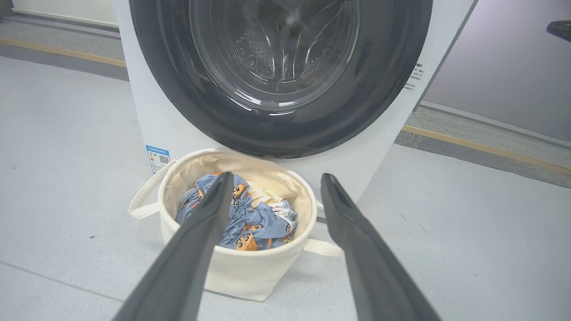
From the camera, how far is the blue label sticker at <157, 157>? Reply in plain English. -> 580 mm from the camera.
Work out how far the washing machine door at <178, 103> is from the camera's viewpoint. Reply in plain English. -> It's about 439 mm away.
Depth of the basket at <250, 272> from the viewer? Reply in plain English. -> Roughly 382 mm.
Please determine whether the spot at <498, 229> is closer to the camera than the spot at <165, 151>. Return a boolean. -> false
Give me the range from the camera to the spot at <339, 213>. Reply in plain English. -> About 80 mm.
How far into the scene is the spot at <336, 28>, counting from the camera? Reply in plain English. -> Close to 379 mm.
